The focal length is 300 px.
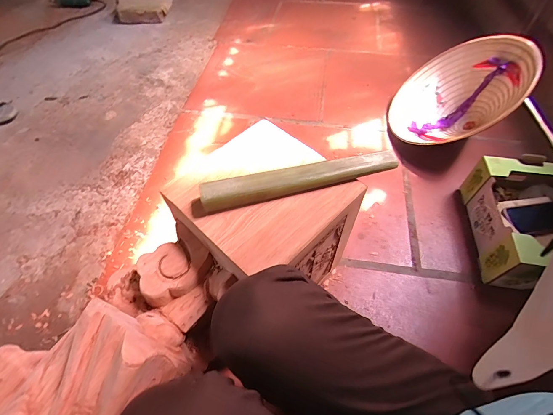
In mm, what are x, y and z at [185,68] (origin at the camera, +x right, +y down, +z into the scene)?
(-429, -653, 1427)

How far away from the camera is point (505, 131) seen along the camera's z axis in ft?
3.754

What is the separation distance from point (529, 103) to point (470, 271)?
78.0cm

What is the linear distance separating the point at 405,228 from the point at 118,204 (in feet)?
2.743

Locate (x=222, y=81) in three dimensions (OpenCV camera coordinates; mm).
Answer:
(-236, -553, 1330)

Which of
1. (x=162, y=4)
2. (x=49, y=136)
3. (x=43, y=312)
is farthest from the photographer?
(x=162, y=4)

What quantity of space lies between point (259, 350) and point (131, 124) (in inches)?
42.52

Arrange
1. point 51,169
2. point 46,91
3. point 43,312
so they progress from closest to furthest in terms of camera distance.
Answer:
point 43,312
point 51,169
point 46,91

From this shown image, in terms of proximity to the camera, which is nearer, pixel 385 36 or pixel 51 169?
pixel 51 169

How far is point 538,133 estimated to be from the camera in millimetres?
1164

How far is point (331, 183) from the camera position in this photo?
50.3cm

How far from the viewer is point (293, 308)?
0.303 meters

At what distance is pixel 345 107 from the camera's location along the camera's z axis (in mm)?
1245

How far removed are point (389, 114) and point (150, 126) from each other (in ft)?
2.954

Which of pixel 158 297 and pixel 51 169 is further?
pixel 51 169

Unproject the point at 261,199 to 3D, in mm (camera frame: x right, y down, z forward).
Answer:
(-25, -12, 484)

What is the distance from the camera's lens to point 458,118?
3.803ft

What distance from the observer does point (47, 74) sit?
136.1 cm

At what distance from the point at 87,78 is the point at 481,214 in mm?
1597

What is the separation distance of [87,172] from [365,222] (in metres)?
0.878

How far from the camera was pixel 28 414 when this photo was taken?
38.2 centimetres

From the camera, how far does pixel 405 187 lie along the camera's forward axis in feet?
3.123

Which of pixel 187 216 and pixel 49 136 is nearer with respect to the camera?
pixel 187 216
